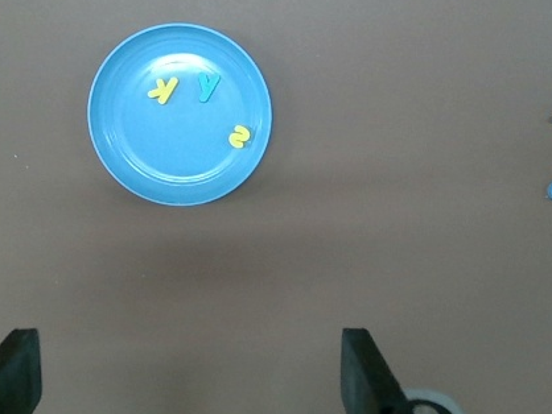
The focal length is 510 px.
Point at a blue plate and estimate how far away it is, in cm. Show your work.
Pixel: (181, 115)
Endpoints: (87, 114), (271, 114)
Span in the image = 271 - 87 = 184 px
True span ≈ 19.8 cm
Distance = focal length * true span / span in the image = 510 * 19.8 / 184 = 54.9 cm
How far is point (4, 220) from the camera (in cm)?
59.3
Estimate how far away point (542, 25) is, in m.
0.556
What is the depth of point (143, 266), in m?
0.600
